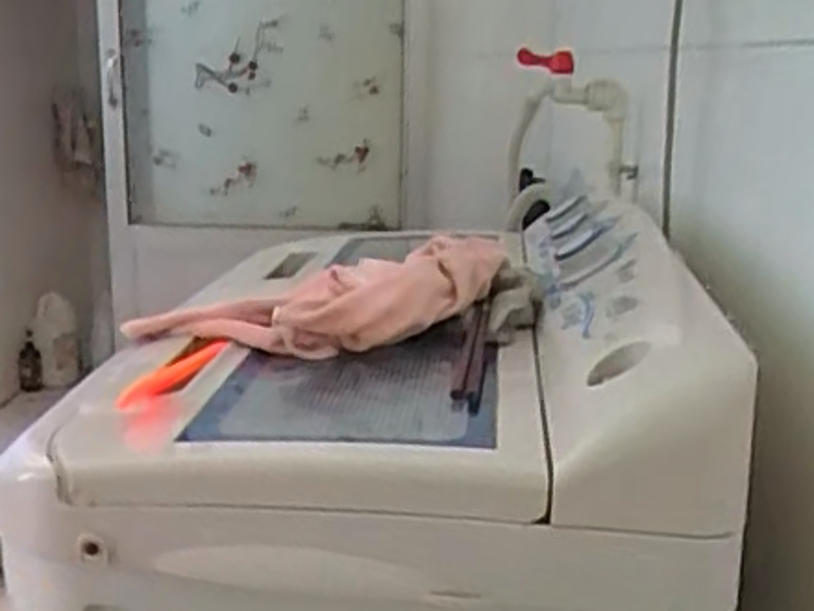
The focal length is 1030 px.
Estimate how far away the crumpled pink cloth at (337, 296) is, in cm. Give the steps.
Edges: (133, 338), (495, 239)
Physical span ≈ 29.5 cm
Span in the image = √((495 - 133)² + (338 - 239)²) = 375 px
Distance from the camera = focal length · physical span / span in the image = 1030 · 29.5 / 375 = 81.0 cm
